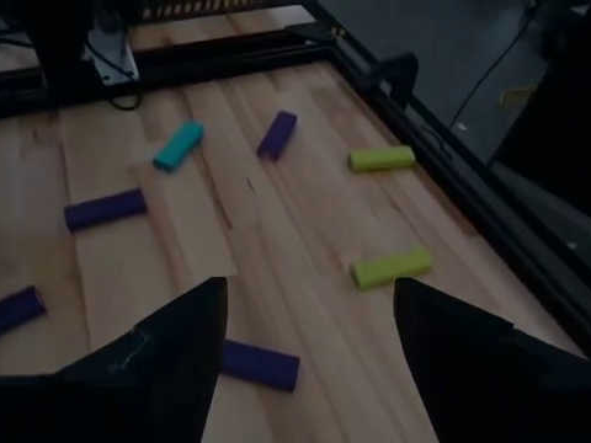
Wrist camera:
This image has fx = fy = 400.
distance camera to point x=152, y=21:
64 centimeters
nearer the camera, point x=525, y=185 or point x=309, y=256:
point x=309, y=256
measured depth of point x=470, y=85:
217 centimeters
